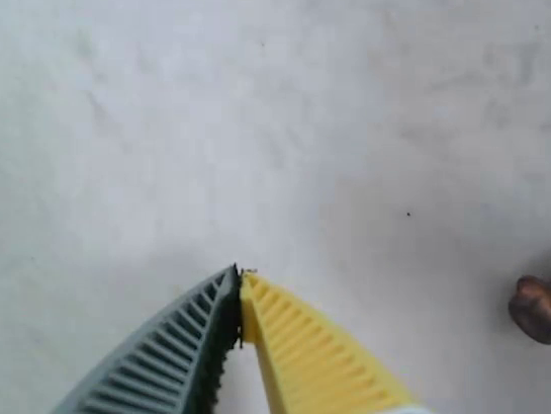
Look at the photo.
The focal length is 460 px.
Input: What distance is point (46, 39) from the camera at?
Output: It's about 17.1 cm away.
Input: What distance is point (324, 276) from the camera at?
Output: It's about 14.5 cm away.
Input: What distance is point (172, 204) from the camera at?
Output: It's about 15.3 cm away.
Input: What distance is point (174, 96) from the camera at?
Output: It's about 16.2 cm away.
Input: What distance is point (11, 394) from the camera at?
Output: It's about 14.4 cm away.
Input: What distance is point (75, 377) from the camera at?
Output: It's about 14.4 cm away.
